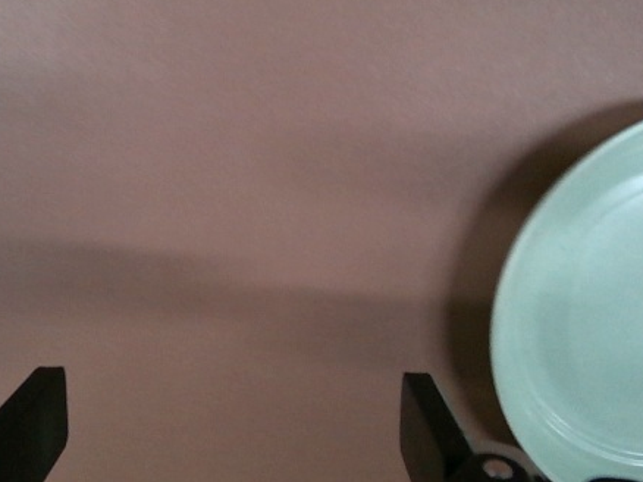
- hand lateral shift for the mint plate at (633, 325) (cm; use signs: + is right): +18
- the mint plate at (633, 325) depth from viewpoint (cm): 26
